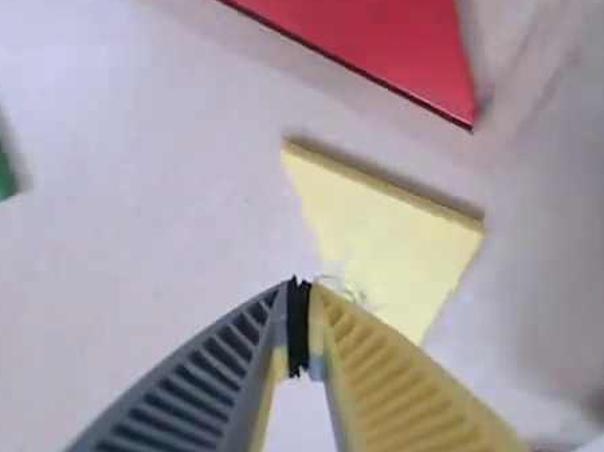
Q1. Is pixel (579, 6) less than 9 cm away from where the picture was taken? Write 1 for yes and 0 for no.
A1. 0

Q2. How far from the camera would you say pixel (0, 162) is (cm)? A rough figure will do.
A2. Close to 19 cm.

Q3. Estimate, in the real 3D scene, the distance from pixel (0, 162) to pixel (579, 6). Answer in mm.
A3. Close to 174 mm.

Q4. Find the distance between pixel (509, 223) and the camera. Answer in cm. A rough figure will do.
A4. 19 cm.

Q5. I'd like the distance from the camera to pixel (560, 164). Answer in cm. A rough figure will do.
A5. Pixel (560, 164) sits about 18 cm away.

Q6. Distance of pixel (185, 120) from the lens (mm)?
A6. Maybe 184 mm.

